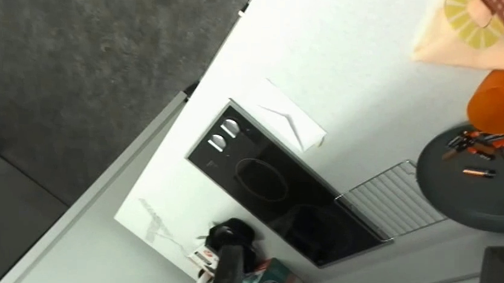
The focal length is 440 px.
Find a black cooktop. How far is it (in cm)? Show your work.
Pixel: (253, 167)
Edge pixels: (209, 129), (354, 254)
Size in the image = sqrt((354 - 209)^2 + (254 - 129)^2) = 191 px
Actual size ≈ 48.8 cm
Depth = focal length * actual size / size in the image = 440 * 48.8 / 191 = 112.4 cm
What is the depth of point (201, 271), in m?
1.608
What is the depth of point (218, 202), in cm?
129.5
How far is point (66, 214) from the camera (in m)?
1.754
